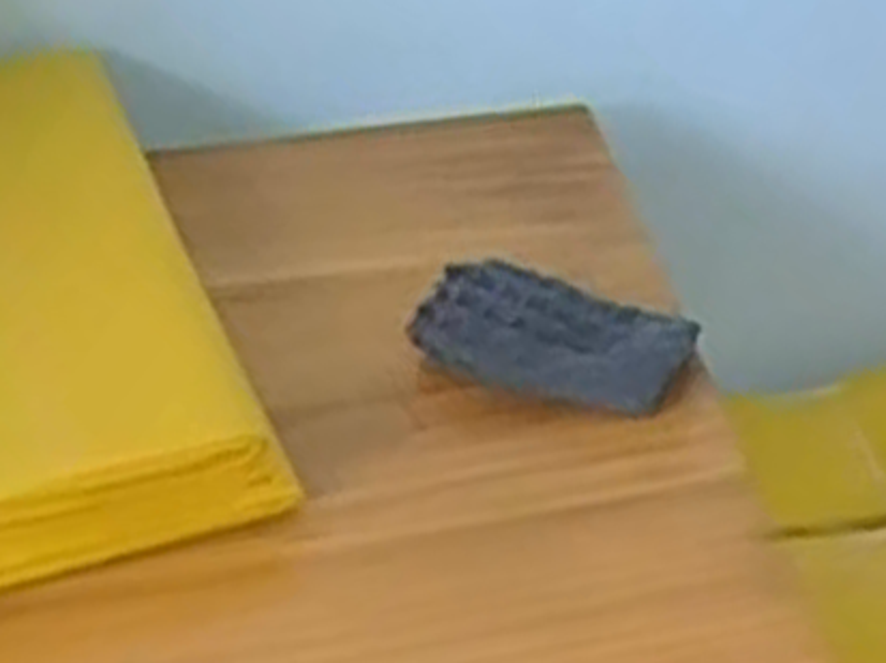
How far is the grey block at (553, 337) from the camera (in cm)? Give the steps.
Edge pixels: (422, 299), (681, 380)
True size: about 10.6 cm
Size in pixels = sqrt((681 - 422)^2 + (380 - 299)^2) = 271 px
Focal length: about 1710 px
Depth = focal length * true size / size in pixels = 1710 * 10.6 / 271 = 66.9 cm
